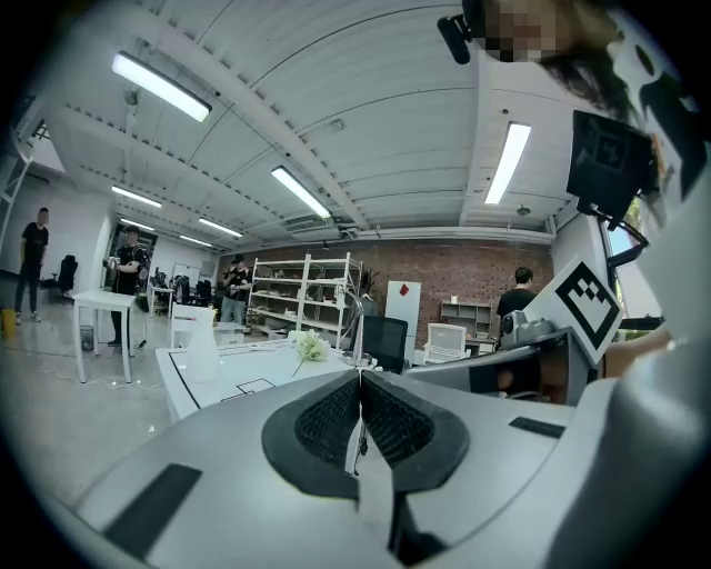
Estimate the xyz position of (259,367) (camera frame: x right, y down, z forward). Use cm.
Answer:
(-36.2, 29.6, 52.7)

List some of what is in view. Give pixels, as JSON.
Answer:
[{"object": "vase", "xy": [203, 348]}]

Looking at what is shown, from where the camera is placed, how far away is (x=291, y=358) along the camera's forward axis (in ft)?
2.255

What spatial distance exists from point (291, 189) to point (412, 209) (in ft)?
6.804

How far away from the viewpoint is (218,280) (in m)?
5.202

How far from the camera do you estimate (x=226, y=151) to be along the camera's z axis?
1614mm

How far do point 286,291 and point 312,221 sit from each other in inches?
78.27

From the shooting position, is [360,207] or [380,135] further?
[360,207]

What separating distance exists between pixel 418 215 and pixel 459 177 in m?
1.163

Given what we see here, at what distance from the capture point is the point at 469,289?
267.7 centimetres

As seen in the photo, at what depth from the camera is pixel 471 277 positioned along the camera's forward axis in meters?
2.690

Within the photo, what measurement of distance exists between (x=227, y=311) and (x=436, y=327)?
322.5 cm

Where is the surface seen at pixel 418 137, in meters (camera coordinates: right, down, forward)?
(0.645, -1.615, 1.401)

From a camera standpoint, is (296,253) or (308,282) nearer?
(308,282)

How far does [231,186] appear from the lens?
2.439 meters

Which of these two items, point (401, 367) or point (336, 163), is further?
point (336, 163)

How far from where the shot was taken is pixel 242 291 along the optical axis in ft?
8.255

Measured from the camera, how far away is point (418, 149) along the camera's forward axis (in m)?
1.567
